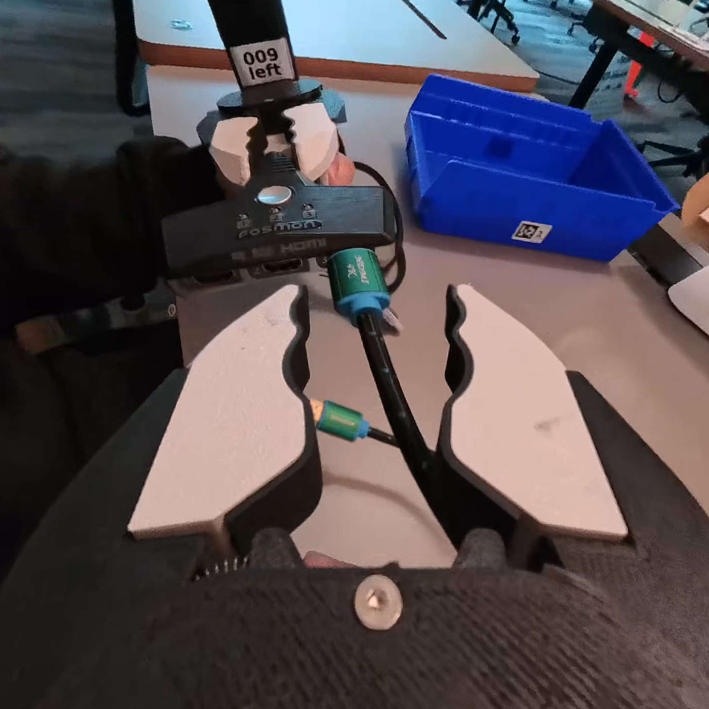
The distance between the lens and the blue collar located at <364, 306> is 13.5 cm.
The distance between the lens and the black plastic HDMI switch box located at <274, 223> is 15.9 cm.
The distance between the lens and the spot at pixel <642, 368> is 43.0 cm.
